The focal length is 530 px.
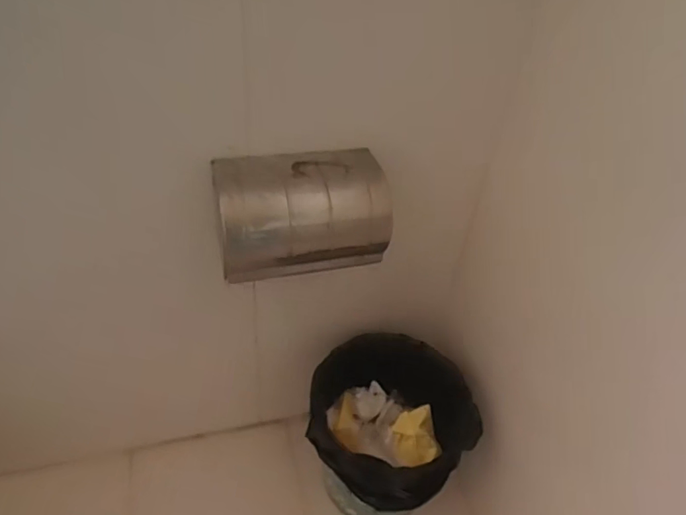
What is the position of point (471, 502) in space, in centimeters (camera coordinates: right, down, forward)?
(23.1, 44.0, 95.7)

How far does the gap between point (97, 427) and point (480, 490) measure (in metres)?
0.733

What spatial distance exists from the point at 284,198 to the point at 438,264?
1.223ft

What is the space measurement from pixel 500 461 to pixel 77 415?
791 mm

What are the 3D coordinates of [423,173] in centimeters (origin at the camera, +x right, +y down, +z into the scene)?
(12.3, -12.7, 80.9)

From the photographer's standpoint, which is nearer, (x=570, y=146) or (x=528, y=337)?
(x=570, y=146)

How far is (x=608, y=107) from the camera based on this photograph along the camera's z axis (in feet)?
2.341

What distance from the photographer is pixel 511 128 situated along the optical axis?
76.7cm

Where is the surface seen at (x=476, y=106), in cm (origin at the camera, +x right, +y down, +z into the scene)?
(18.9, -21.4, 75.5)

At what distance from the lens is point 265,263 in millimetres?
640

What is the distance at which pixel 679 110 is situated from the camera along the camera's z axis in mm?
681

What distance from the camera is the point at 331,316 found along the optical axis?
0.936 meters

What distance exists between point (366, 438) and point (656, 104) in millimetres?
644

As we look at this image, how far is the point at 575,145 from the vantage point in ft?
2.465

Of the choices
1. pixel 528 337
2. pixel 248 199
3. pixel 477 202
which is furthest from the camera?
pixel 528 337

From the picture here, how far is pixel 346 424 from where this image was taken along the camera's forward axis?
0.890m

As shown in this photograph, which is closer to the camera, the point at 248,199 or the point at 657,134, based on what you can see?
the point at 248,199

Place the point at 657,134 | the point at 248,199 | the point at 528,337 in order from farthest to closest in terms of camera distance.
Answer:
1. the point at 528,337
2. the point at 657,134
3. the point at 248,199

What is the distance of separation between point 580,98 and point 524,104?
0.072m

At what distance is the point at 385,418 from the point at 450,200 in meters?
0.376

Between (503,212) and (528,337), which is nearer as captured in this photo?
(503,212)

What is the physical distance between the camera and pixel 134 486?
3.165 feet

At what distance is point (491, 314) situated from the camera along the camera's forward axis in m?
0.937
